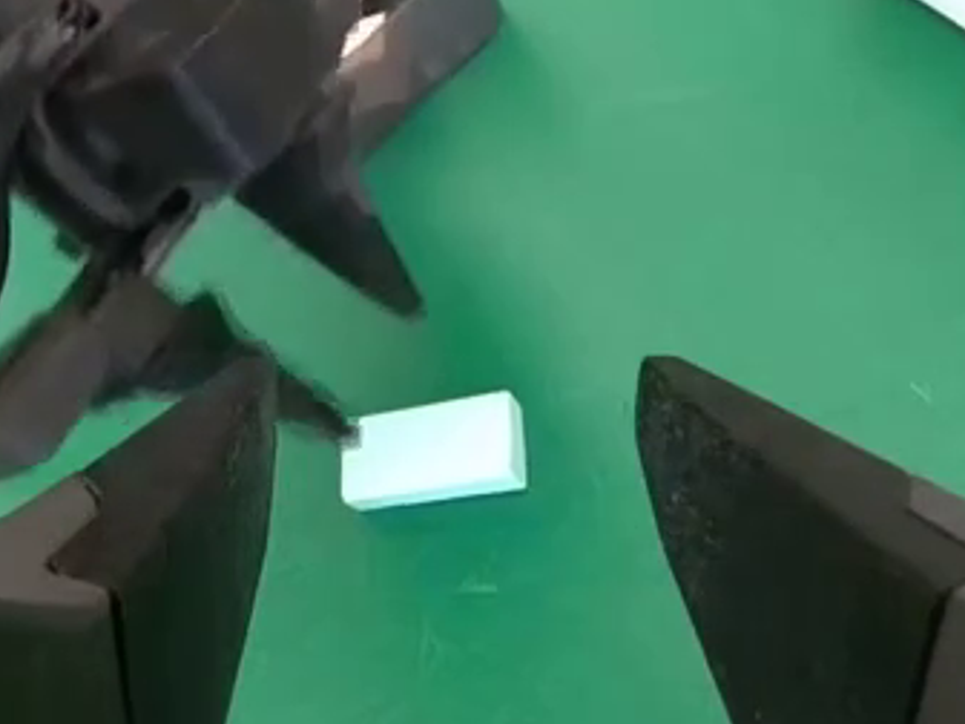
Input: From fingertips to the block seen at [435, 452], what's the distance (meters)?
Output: Approx. 0.209 meters
